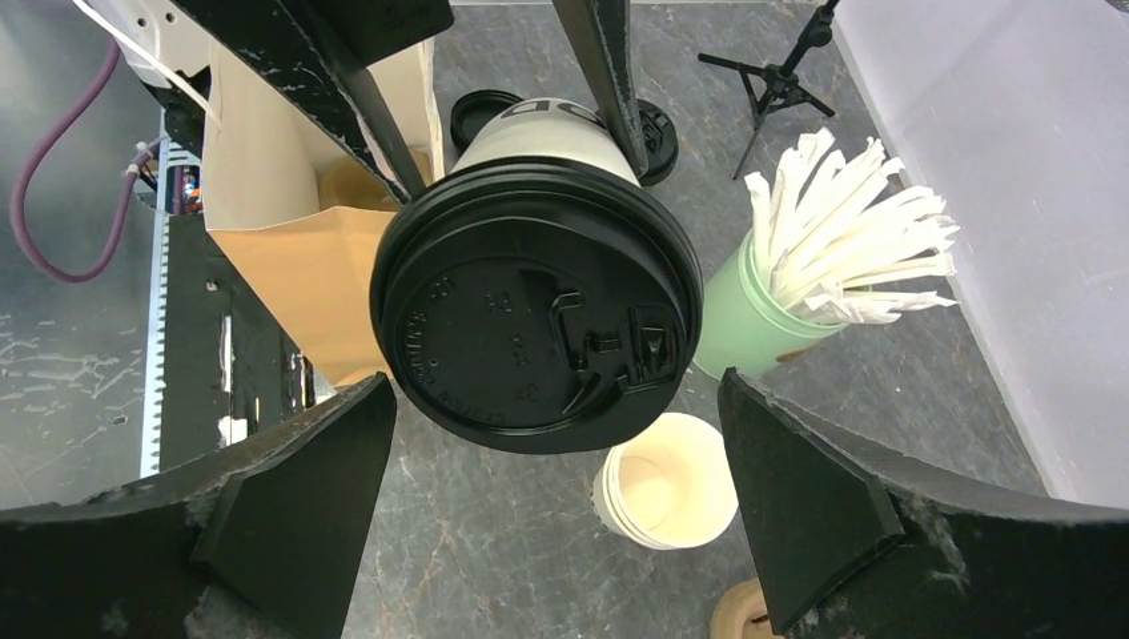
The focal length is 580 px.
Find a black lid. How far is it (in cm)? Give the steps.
Location: (534, 296)
Opposite edges: (372, 306), (700, 306)
Apparent size = 700 - 372 = 328 px
Actual size: about 8.3 cm
Depth = focal length * actual size / apparent size = 580 * 8.3 / 328 = 14.7 cm
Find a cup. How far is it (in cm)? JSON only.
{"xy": [754, 336], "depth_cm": 48.3}
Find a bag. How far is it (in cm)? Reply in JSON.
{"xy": [296, 236], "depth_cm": 28.4}
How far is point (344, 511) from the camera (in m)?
0.11
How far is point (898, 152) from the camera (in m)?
0.75
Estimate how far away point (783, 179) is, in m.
0.42
